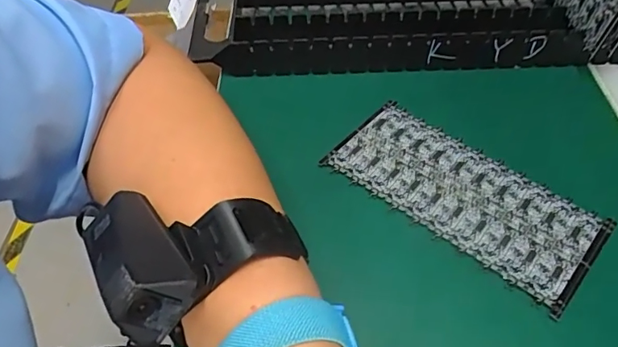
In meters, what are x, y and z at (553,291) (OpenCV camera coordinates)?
(0.133, 0.065, 0.273)

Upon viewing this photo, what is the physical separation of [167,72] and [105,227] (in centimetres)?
11.9

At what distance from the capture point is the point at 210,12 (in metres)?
0.441

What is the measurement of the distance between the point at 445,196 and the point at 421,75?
130 mm

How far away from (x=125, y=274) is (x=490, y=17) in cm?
36.0

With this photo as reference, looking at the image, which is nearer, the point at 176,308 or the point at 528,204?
the point at 176,308

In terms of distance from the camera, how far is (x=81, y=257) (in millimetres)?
476

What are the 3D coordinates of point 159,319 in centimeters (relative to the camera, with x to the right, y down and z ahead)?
(-5.5, 5.4, 18.1)

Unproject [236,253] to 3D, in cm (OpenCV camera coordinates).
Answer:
(-3.1, 3.4, 20.8)

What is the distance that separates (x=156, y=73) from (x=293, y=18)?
150 millimetres

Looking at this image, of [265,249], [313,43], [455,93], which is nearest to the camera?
[265,249]

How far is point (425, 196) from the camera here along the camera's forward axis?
12.41 inches

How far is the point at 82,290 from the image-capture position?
487 millimetres

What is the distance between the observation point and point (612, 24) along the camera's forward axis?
366mm

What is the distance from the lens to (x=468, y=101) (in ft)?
1.403

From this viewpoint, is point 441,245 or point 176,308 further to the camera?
point 441,245

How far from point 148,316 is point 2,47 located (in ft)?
0.479

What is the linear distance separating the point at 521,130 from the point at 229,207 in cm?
32.5

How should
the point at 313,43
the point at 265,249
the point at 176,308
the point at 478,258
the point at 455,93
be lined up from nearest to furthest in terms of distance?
the point at 176,308 < the point at 265,249 < the point at 478,258 < the point at 313,43 < the point at 455,93

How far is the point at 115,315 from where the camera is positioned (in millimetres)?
171

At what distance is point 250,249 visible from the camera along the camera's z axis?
0.676 ft

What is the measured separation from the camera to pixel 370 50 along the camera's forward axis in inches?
15.40

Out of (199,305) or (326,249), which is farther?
(326,249)
